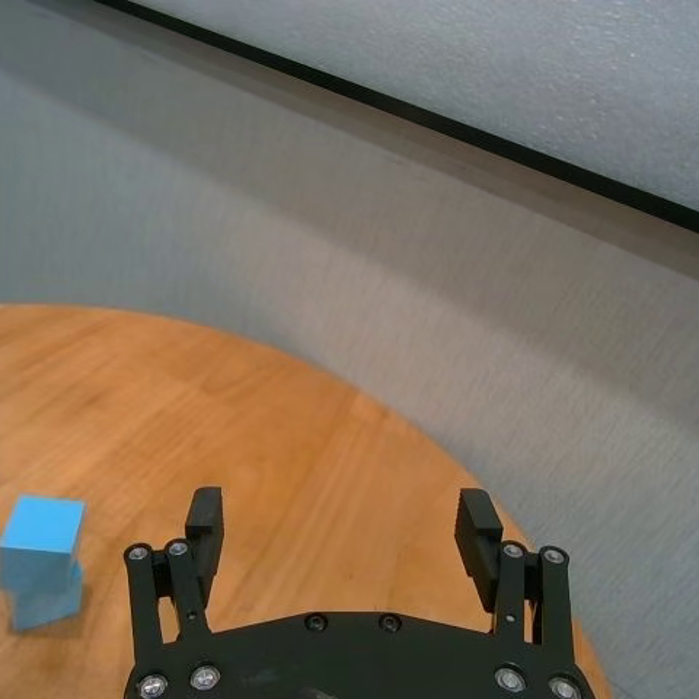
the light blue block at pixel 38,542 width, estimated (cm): 3
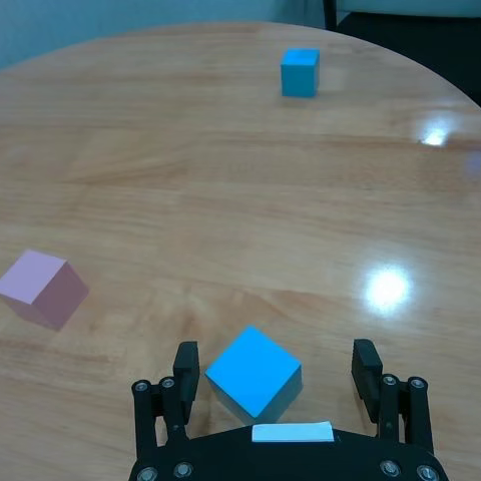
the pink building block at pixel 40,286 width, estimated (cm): 4
